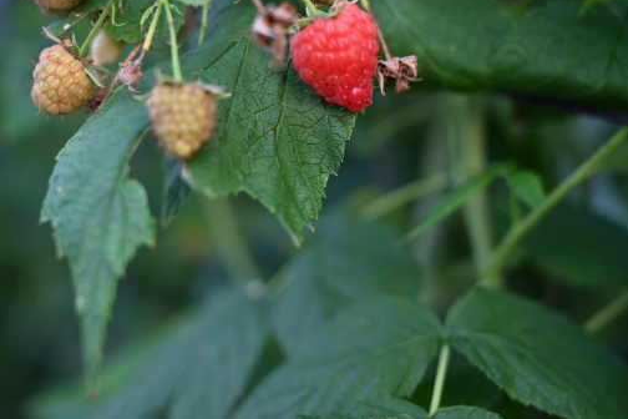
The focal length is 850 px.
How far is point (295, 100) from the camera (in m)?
0.185
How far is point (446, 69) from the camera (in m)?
0.218
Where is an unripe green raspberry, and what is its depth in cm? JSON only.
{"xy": [182, 116], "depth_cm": 16.2}
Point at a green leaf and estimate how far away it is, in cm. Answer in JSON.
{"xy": [99, 212], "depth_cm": 16.5}
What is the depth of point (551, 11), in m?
0.226
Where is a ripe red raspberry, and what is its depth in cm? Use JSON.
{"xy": [339, 56], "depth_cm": 17.0}
